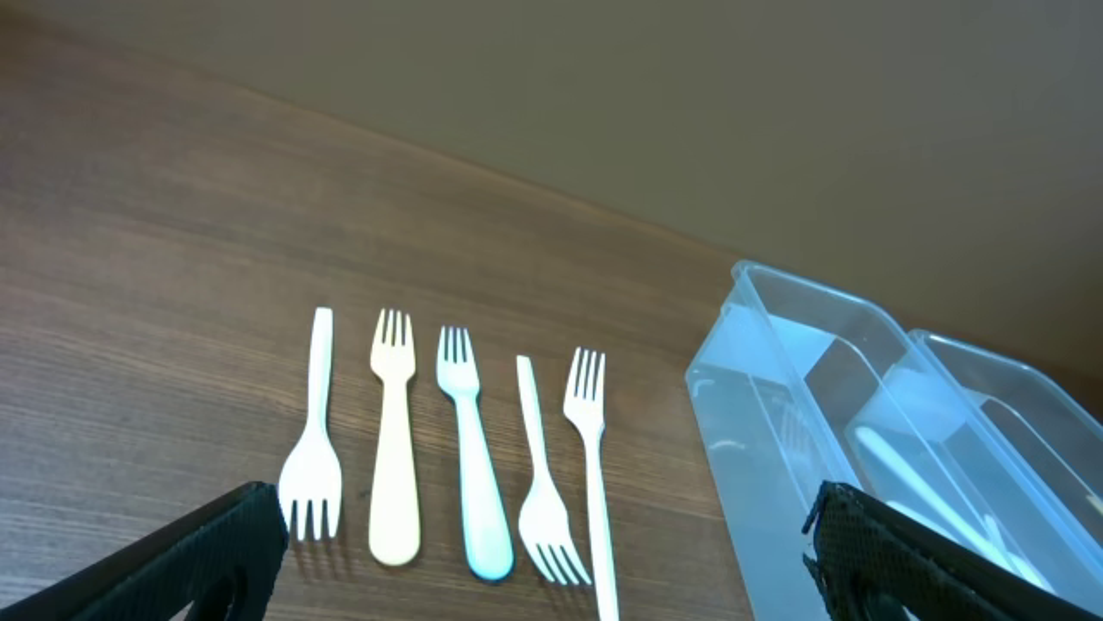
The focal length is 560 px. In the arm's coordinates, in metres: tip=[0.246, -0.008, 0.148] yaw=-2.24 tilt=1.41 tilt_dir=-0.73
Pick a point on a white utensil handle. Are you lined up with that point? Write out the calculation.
White utensil handle: at (392, 514)
Spot straight below the gripper: below the image
Gap right in the image ≈ -0.019 m
Gap up in the image ≈ 0.096 m
Image right, in the arm's axes = (cos(yaw), sin(yaw)) = (cos(-2.24), sin(-2.24)) = (-0.620, -0.784)
Image up, in the arm's axes = (-sin(yaw), cos(yaw)) = (0.784, -0.620)
Move = gap right * image right + gap up * image up = -0.019 * (-0.620, -0.784) + 0.096 * (0.784, -0.620) = (0.087, -0.045) m
Target = tip + move = (0.246, -0.008) + (0.087, -0.045) = (0.333, -0.053) m
Length of the move = sqrt(0.087^2 + (-0.045)^2) = 0.098 m
Lined up (within 0.02 m)? 0.098 >= 0.02, so no
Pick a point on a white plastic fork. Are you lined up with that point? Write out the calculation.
White plastic fork: at (312, 466)
Spot straight below the gripper: below the image
Gap right in the image ≈ -0.060 m
Gap up in the image ≈ 0.110 m
Image right, in the arm's axes = (cos(yaw), sin(yaw)) = (cos(-2.24), sin(-2.24)) = (-0.620, -0.784)
Image up, in the arm's axes = (-sin(yaw), cos(yaw)) = (0.784, -0.620)
Move = gap right * image right + gap up * image up = -0.060 * (-0.620, -0.784) + 0.110 * (0.784, -0.620) = (0.123, -0.021) m
Target = tip + move = (0.246, -0.008) + (0.123, -0.021) = (0.369, -0.029) m
Length of the move = sqrt(0.123^2 + (-0.021)^2) = 0.125 m
Lined up (within 0.02 m)? 0.125 >= 0.02, so no
